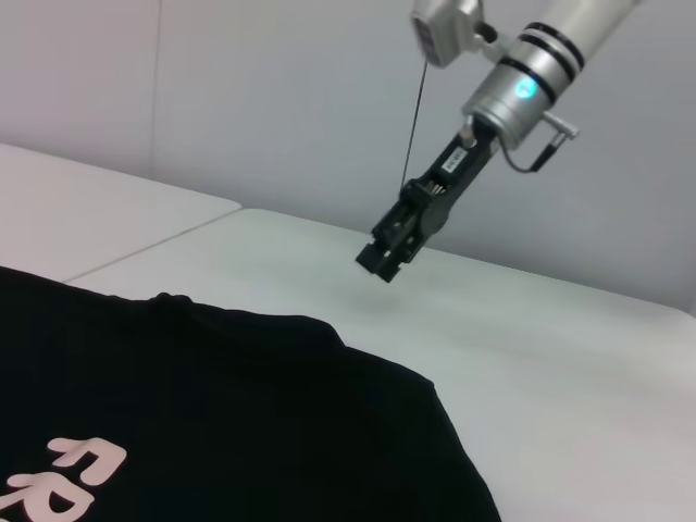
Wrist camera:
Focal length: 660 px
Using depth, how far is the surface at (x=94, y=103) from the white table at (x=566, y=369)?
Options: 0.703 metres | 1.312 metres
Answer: 0.703 metres
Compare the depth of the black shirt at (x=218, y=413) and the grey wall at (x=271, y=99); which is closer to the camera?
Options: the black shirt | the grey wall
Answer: the black shirt
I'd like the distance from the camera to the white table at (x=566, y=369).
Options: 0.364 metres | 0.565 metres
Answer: 0.565 metres
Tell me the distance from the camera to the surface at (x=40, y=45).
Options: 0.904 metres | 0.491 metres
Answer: 0.904 metres
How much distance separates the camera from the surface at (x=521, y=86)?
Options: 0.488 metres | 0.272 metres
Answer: 0.488 metres
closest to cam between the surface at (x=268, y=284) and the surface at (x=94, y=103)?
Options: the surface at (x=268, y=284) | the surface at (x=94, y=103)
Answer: the surface at (x=268, y=284)
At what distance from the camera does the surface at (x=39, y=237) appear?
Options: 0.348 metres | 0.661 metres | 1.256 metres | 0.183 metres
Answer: 0.661 metres
